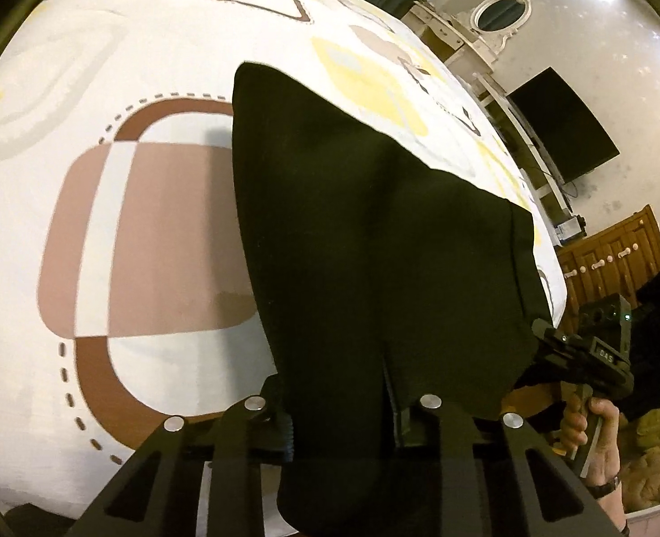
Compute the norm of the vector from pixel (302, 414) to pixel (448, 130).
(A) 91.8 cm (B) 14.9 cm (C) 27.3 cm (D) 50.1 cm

D

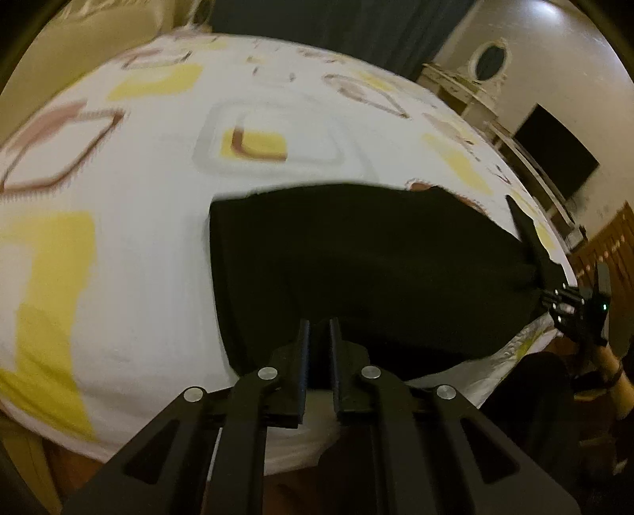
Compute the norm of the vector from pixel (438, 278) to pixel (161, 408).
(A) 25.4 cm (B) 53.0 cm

A

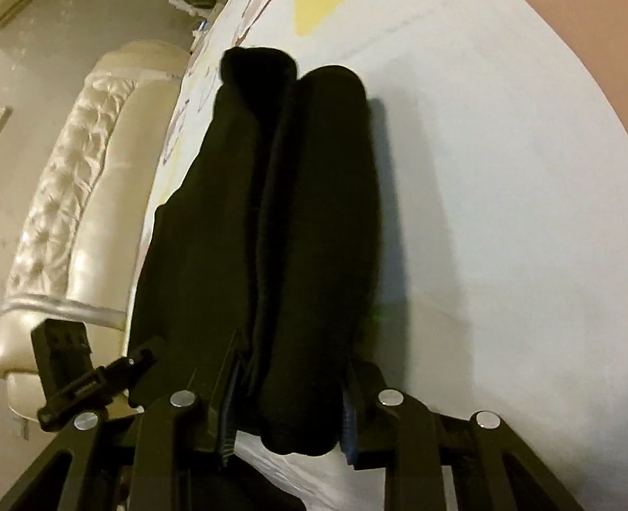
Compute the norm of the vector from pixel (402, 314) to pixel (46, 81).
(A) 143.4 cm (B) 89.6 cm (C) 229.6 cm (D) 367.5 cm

C

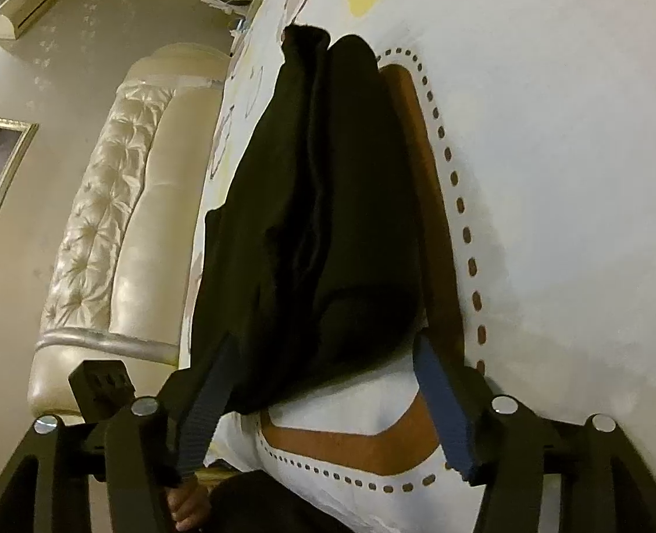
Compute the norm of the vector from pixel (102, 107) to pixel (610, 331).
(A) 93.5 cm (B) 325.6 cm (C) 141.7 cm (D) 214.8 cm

D

